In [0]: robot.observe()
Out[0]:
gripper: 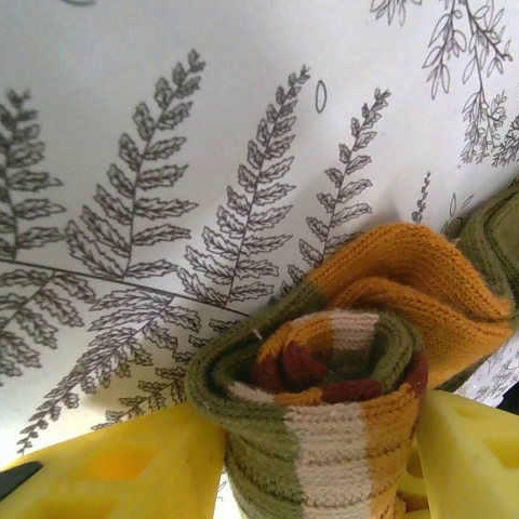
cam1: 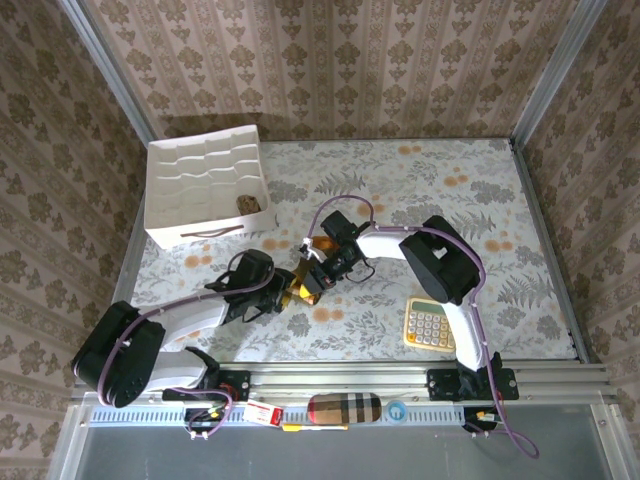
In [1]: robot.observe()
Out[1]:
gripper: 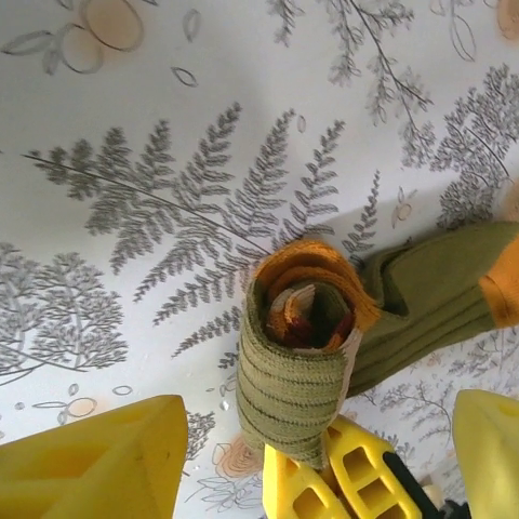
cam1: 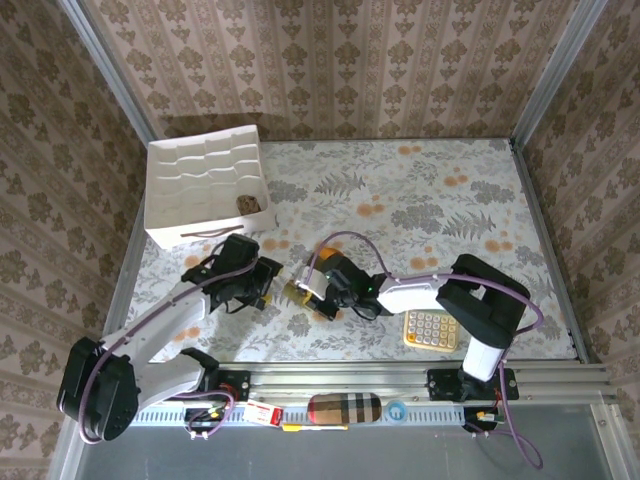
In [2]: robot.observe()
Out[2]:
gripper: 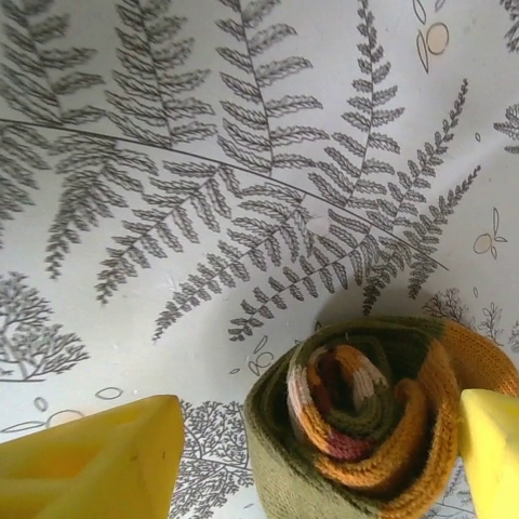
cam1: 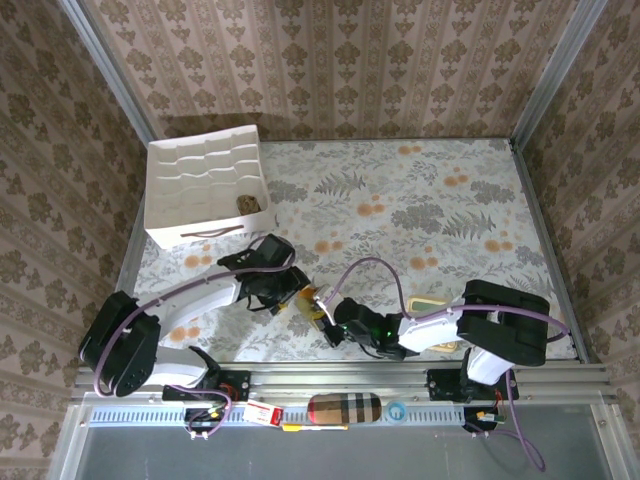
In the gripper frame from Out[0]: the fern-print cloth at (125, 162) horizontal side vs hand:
left
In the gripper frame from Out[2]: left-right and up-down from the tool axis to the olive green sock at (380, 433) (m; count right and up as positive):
[0.014, -0.008]
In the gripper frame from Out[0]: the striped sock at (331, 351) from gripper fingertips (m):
0.017
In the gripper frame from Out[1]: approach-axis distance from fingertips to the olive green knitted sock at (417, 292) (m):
0.104
